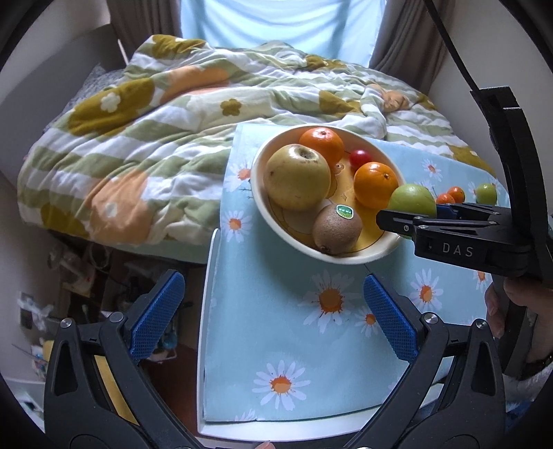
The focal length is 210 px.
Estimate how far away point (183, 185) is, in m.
0.455
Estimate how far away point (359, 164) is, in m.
0.266
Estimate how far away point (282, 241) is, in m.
0.229
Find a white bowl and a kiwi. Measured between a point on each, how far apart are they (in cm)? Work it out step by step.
White bowl: pixel (389, 240), depth ≈ 21.0 cm
Kiwi: pixel (337, 226), depth ≈ 18.8 cm
Gap across the image ≈ 7.2 cm
Depth gap = 21.0 - 18.8 = 2.2 cm
Straight-line distance = √(gap across the image² + depth gap²) = √(7.2² + 2.2²) = 7.5 cm
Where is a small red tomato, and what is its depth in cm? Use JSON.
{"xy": [359, 158], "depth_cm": 26.6}
